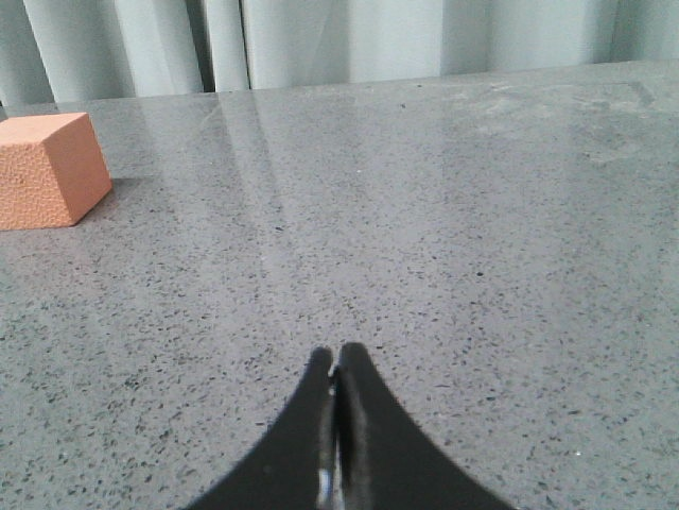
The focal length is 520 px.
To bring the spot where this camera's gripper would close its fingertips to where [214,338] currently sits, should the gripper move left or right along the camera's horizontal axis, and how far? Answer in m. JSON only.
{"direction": "left", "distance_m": 0.058}

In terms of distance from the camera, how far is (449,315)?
239 mm

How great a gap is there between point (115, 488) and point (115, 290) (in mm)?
126

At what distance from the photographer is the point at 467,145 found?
0.42 meters

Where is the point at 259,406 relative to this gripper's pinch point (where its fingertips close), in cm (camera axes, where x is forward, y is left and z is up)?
(8.5, 3.2, -3.1)

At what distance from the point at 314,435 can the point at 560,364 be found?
0.16 metres

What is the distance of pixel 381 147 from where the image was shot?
0.43 metres

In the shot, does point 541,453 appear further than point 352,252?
No

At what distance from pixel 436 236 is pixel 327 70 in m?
0.41

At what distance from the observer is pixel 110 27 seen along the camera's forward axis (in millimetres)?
658

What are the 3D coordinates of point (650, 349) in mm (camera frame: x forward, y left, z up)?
(210, -125, -42)

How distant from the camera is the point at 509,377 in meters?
0.20

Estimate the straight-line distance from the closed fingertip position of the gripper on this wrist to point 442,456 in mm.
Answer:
45

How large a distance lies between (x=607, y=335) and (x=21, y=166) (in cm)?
34.0

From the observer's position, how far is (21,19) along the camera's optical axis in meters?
0.66

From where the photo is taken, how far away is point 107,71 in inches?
26.94

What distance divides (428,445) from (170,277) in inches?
9.33

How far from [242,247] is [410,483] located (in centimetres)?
25.5

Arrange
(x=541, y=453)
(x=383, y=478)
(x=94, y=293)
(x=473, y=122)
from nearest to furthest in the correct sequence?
(x=383, y=478)
(x=541, y=453)
(x=94, y=293)
(x=473, y=122)

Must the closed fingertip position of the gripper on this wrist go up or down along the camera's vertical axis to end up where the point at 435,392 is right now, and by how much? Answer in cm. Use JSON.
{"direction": "down", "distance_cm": 2.5}

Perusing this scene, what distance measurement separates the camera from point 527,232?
296mm

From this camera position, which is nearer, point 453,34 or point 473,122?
point 473,122

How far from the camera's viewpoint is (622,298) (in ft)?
0.78

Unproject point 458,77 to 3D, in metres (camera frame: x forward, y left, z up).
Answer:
(0.607, -0.142, 0.191)

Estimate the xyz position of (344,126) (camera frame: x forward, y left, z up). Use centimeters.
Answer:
(49.1, -0.8, 10.8)

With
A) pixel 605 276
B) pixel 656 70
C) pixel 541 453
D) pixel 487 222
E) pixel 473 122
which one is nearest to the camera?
pixel 541 453

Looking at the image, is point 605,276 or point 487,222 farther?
point 487,222
